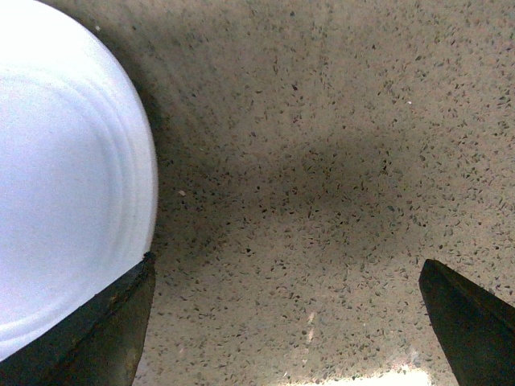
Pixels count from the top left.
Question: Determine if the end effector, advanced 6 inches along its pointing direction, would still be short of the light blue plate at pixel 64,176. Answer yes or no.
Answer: no

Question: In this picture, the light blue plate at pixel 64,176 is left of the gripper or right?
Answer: left

